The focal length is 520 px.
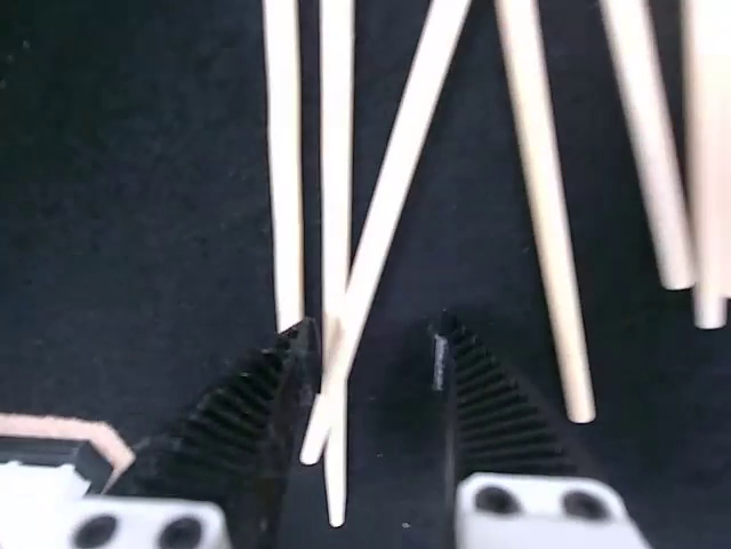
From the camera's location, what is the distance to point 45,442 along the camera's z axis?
150 millimetres

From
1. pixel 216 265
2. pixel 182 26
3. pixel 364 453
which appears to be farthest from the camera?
pixel 364 453

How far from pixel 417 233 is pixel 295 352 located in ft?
0.13

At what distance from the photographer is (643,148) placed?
0.11 metres

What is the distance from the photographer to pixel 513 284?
0.427 feet

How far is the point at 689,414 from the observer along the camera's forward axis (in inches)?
5.91

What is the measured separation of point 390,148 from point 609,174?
1.97 inches

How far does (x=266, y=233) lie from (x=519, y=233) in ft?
0.20

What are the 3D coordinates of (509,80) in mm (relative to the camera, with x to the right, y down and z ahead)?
(31, -38, 108)

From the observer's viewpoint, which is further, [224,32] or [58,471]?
[58,471]

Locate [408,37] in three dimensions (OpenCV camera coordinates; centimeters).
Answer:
(1.0, -4.5, 10.4)

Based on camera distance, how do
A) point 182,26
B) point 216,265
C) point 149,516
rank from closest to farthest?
1. point 149,516
2. point 182,26
3. point 216,265

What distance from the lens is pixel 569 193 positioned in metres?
0.12

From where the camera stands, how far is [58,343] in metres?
0.14

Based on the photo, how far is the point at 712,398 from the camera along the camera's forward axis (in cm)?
14.7

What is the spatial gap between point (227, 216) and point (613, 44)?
90 mm

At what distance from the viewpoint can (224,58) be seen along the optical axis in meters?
0.10

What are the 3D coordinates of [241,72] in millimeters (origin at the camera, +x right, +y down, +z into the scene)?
(-24, -39, 106)

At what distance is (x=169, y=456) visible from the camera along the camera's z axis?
87 millimetres

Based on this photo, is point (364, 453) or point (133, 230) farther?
point (364, 453)

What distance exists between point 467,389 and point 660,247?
0.200ft

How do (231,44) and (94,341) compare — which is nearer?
(231,44)

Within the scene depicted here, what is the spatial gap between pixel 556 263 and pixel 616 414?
57mm
